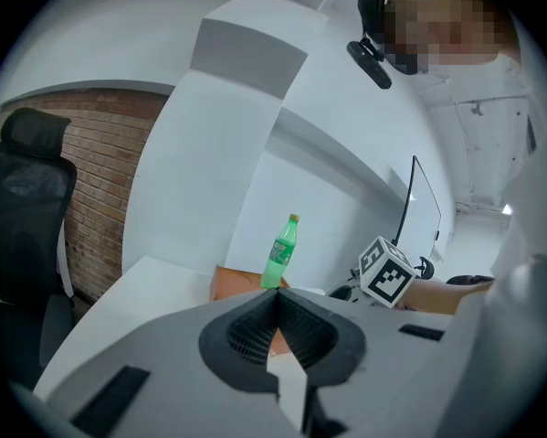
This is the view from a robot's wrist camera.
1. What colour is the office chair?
The office chair is black.
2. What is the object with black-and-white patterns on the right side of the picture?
A white cube with printed square markers
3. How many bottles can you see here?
Just one
4. does the camera sit more than 30 cm from the spot at [186, 171]
Yes.
5. i need the depth for the spot at [365, 186]
Round it. Answer in a sentence.
The spot at [365, 186] has a depth from the camera of 87 cm.
